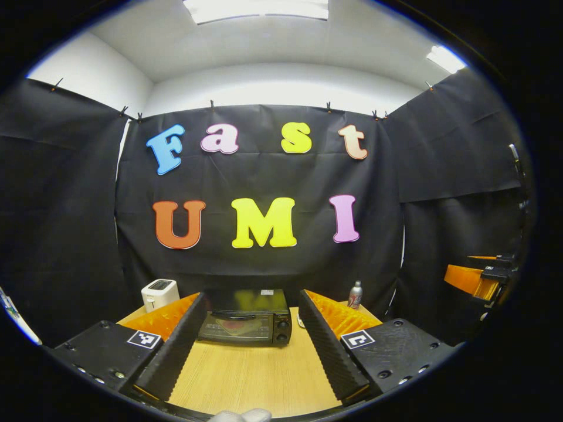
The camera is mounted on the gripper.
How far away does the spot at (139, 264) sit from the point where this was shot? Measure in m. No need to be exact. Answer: 0.79
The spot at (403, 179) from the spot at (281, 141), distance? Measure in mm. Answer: 802
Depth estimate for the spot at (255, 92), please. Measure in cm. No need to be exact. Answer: 109
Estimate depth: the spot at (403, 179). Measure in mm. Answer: 990
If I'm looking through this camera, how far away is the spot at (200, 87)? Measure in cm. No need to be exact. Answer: 106
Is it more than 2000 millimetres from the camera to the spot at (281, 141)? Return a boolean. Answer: False
